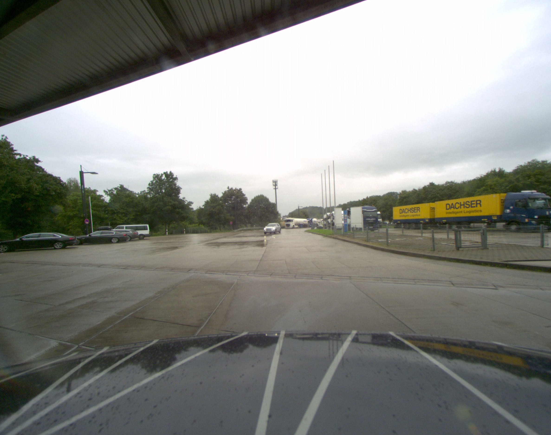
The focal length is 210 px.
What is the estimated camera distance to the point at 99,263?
1016 centimetres

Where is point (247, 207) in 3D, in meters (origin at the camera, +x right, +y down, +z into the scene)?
(-8.63, -3.19, 67.44)

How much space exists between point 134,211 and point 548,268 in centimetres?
4986

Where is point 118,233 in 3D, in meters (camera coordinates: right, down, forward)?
(-16.85, 1.79, 23.40)

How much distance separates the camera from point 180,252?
44.2ft

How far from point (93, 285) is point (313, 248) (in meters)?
10.2

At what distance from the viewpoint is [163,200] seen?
4197cm

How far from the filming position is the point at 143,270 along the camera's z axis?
8.19m

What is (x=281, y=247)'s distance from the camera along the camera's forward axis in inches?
555

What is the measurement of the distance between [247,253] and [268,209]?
59.7 m

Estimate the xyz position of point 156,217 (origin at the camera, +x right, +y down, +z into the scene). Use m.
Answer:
(-23.19, -0.02, 42.38)

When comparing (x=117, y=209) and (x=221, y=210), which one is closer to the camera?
(x=117, y=209)

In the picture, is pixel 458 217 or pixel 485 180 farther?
pixel 485 180

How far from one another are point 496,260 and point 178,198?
4692 cm

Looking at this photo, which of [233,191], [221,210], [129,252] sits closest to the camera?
[129,252]

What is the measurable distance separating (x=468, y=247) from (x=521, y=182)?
39287 millimetres

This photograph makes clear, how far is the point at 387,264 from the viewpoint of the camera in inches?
305

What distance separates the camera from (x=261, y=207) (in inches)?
2802

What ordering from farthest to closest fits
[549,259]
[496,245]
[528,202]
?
[528,202], [496,245], [549,259]

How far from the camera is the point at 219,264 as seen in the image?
8.82m

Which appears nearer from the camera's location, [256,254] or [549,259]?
[549,259]

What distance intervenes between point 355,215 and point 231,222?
39.3m

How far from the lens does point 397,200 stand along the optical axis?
213 feet
